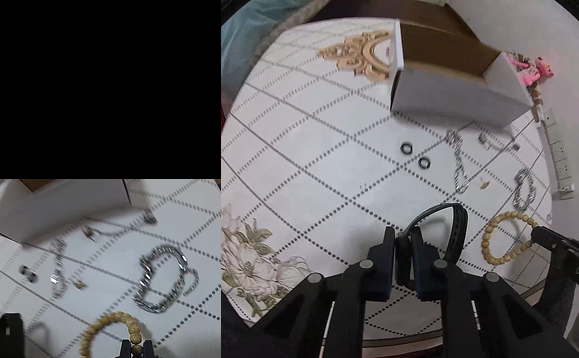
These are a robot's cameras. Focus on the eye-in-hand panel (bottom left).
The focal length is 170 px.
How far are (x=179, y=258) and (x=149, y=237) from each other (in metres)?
0.040

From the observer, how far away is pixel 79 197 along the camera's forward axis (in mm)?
179

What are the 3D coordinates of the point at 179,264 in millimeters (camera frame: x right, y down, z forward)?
(69, -6, 158)

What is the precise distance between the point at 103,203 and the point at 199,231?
0.383ft

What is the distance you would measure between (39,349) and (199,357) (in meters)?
0.184

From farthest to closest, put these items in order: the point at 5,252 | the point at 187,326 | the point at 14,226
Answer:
1. the point at 5,252
2. the point at 14,226
3. the point at 187,326

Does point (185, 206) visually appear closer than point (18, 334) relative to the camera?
No

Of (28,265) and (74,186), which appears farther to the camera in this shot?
(28,265)

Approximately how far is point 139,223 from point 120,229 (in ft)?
0.073

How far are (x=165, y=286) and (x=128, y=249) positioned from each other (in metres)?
0.057

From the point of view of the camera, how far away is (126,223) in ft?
0.631

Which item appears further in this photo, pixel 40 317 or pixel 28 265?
pixel 28 265

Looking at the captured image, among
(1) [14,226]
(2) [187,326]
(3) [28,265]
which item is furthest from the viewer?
(3) [28,265]

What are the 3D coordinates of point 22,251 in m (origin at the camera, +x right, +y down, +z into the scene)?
(-0.139, -0.034, 0.238)

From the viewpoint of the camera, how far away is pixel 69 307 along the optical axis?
0.593ft

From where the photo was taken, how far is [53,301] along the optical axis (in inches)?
7.47

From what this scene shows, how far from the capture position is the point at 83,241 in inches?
7.98

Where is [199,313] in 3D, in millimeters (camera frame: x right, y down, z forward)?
(84, 41, 137)

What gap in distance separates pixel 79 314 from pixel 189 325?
115mm

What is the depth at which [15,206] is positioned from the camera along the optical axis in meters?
0.165

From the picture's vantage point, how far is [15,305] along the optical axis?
210 millimetres

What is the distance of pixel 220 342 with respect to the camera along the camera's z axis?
0.397 feet

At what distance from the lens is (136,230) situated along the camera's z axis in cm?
18.6
